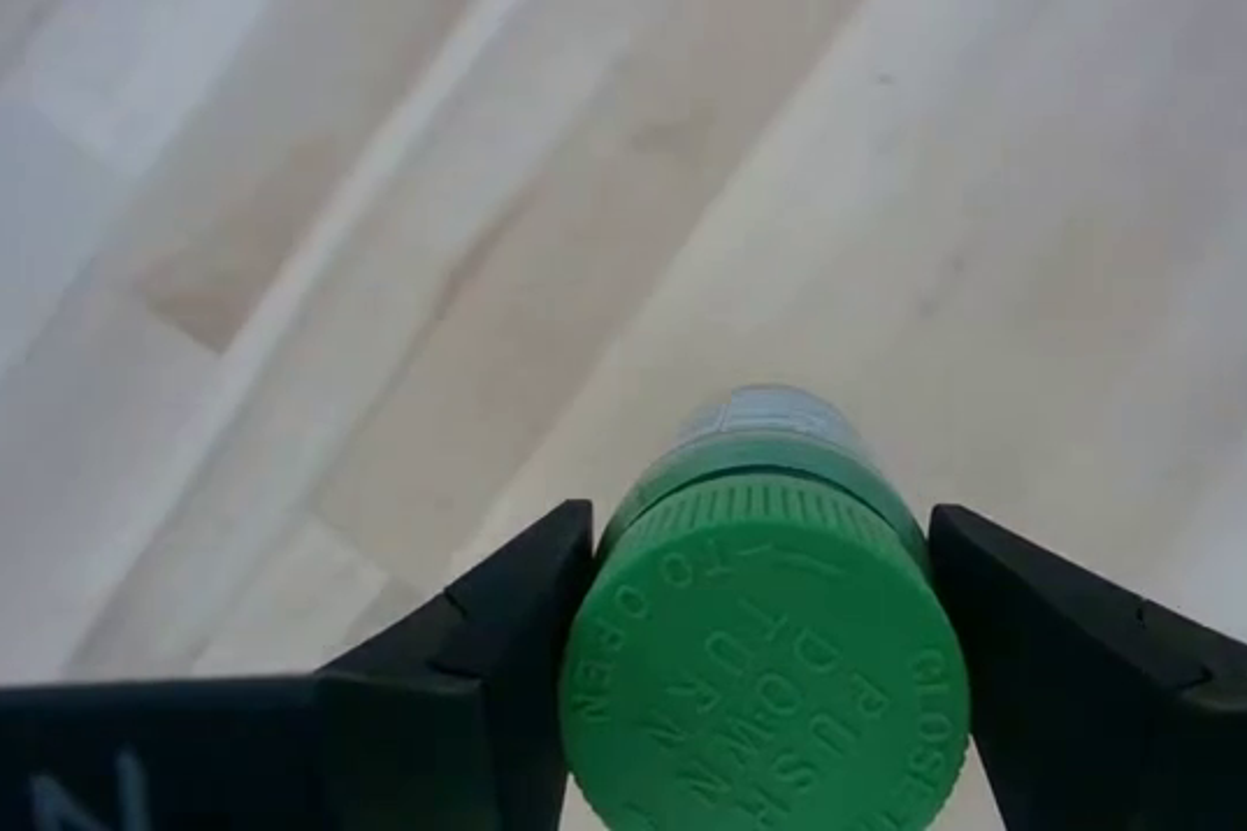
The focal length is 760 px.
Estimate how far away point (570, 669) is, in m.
0.079
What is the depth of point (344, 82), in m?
0.225
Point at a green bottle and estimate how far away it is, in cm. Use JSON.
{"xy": [762, 646], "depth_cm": 7.8}
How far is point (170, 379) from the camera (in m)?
0.223
